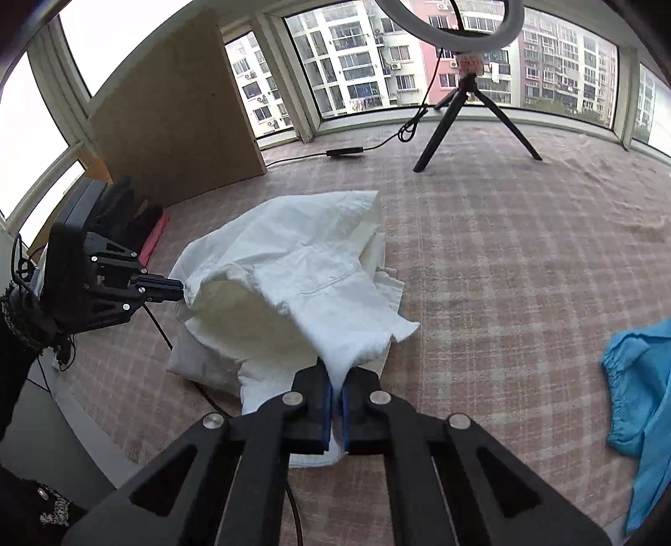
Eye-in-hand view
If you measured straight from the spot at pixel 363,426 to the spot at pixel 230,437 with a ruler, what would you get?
4.0 centimetres.
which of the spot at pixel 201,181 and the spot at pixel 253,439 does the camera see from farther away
The spot at pixel 201,181.
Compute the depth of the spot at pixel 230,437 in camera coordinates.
6.1 centimetres.
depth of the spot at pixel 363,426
6.9 centimetres.
